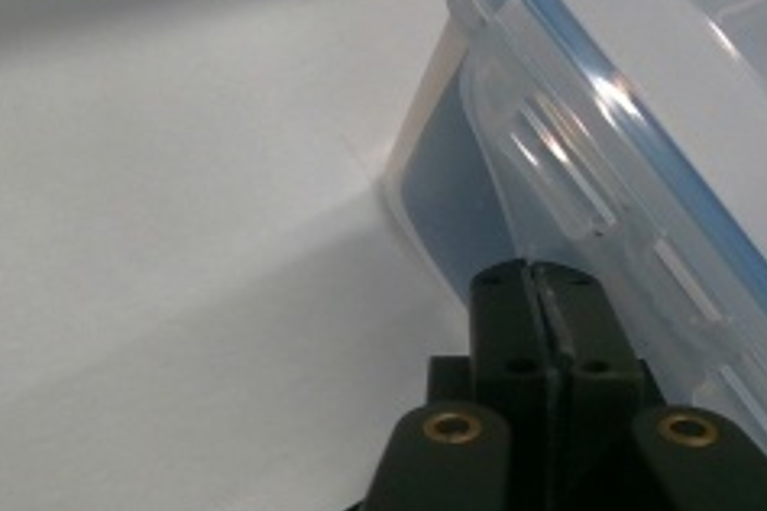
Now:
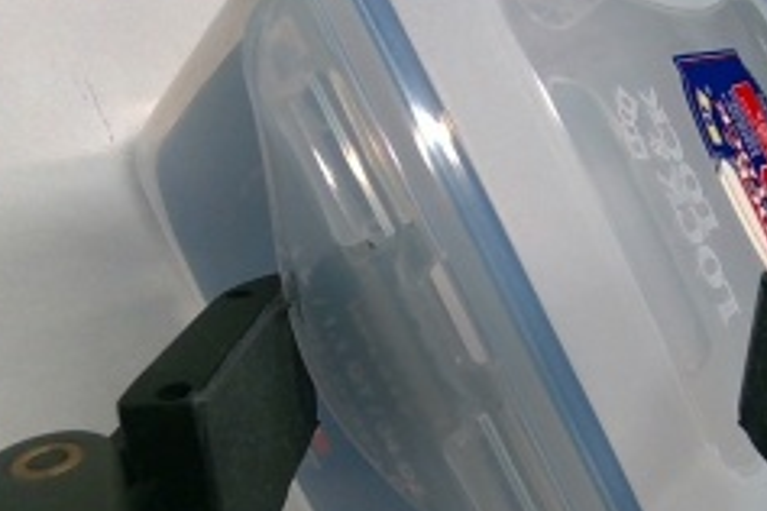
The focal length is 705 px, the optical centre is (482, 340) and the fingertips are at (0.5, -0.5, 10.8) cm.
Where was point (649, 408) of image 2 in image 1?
out of view
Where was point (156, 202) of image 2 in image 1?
[408, 226]
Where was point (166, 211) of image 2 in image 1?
[417, 233]
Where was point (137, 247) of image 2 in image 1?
[402, 267]
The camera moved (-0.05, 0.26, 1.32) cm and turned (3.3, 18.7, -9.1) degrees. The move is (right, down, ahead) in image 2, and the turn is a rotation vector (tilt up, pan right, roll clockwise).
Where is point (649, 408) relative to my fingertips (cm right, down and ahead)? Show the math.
Same point in image 1: out of view, so can't triangulate
Estimated depth ≈ 10.4 cm
Right of the camera = (x − centre x) × depth / focal length = (649 − 482) × 10.4 / 705 = 2.5 cm
Down from the camera = (y − centre y) × depth / focal length = (408 − 340) × 10.4 / 705 = 1.0 cm
From the fingertips = (right, down, depth) − fingertips = (2.5, 1.0, 10.4) − (0.5, -0.5, 10.8) = (2.0, 1.5, -0.4) cm
Is that point where the fingertips would close? maybe
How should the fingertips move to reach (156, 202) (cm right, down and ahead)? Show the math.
Same point in image 1: (408, 226)
Lens distortion: small
Corrected for the turn = (408, 226) rotated by (-3.3, -18.7, 9.1) degrees = (179, 229)
Parallax in y = 229 − 202 = 27 px
Pixels from centre = 229 − 340 = -111 px
Depth = (focal length × move down − pixels from centre × move ahead) / parallax = (705 × 0.26 − (-111) × 1.32) / 27 = (183.3 − (-146.52)) / 27 = 329.82 / 27 = 12.2 cm
Right of the camera = (x − centre x) × depth / focal length = (156 − 482) × 12.2 / 705 = -5.6 cm
Down from the camera = (y − centre y) × depth / focal length = (202 − 340) × 12.2 / 705 = -2.4 cm
From the fingertips = (right, down, depth) − fingertips = (-5.6, -2.4, 12.2) − (0.5, -0.5, 10.8) = (-6.1, -1.9, 1.4) cm
Is that point where the fingertips would close? no
